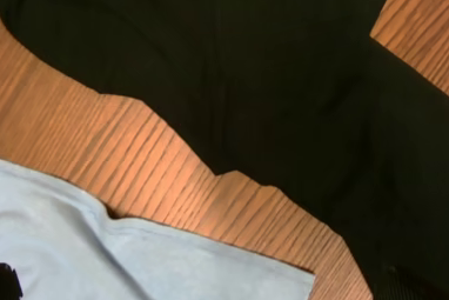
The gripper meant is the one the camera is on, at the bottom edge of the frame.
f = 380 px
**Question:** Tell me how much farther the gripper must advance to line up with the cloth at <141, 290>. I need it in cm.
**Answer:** 17.8cm

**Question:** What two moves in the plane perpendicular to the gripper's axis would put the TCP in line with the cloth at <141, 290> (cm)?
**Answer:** Left 4.9cm, down 18.1cm

